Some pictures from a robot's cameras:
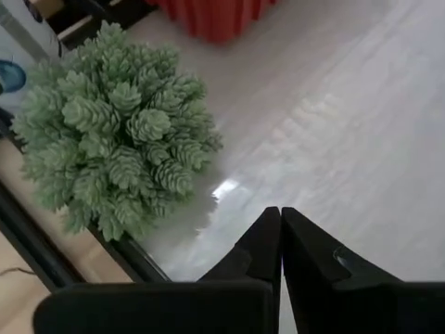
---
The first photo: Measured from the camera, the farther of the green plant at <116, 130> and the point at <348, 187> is the point at <348, 187>.
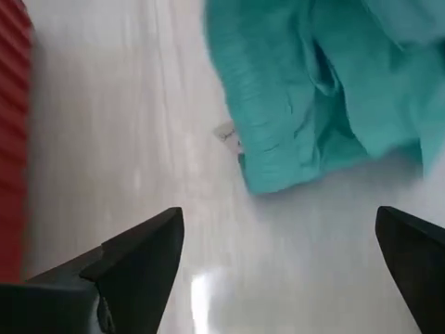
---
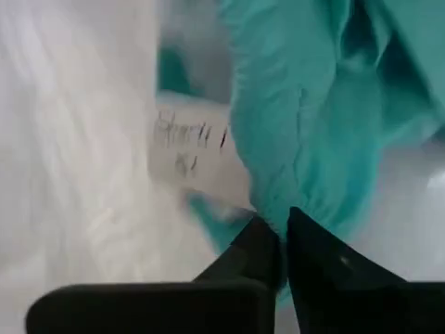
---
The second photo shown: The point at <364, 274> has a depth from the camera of 26.5 centimetres.
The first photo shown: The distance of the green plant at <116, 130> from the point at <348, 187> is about 23.6 centimetres.
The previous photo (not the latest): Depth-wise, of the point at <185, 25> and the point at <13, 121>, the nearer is the point at <13, 121>.
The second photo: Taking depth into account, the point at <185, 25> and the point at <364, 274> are 37.0 centimetres apart.
